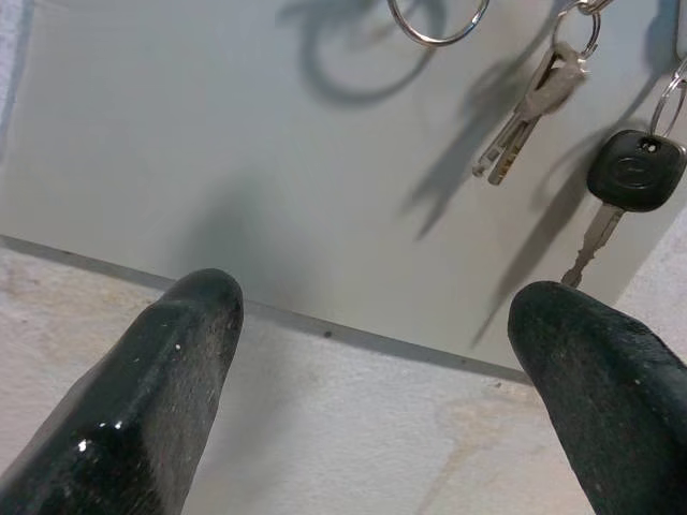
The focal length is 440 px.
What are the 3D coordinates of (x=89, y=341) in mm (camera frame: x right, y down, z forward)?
(-112, 37, 189)

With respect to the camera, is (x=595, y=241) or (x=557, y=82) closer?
(x=557, y=82)

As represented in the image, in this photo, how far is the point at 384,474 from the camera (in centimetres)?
28.2

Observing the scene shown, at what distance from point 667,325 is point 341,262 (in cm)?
22.8

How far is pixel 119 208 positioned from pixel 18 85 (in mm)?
48

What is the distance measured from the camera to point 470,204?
7.77 inches

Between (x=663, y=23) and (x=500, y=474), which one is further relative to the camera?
(x=500, y=474)

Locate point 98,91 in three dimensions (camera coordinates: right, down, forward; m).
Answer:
(-0.083, -0.055, 0.145)

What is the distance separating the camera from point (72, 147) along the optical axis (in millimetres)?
151

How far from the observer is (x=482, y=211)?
0.201 metres

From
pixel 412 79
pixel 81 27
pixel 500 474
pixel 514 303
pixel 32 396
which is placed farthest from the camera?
pixel 500 474

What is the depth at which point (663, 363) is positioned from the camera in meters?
0.066

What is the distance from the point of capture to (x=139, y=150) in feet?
0.510

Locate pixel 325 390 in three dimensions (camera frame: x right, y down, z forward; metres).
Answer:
(-0.011, 0.072, 0.235)

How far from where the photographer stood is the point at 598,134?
19.6cm

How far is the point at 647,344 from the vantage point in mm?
71

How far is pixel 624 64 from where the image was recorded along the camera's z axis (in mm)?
182

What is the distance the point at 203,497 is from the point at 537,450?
227 millimetres

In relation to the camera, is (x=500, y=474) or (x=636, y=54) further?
(x=500, y=474)

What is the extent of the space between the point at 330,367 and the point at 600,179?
0.160 meters

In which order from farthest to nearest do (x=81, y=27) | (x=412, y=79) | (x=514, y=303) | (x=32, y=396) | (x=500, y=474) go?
(x=500, y=474), (x=32, y=396), (x=412, y=79), (x=81, y=27), (x=514, y=303)

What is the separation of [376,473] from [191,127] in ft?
0.772

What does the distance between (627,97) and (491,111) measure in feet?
0.213
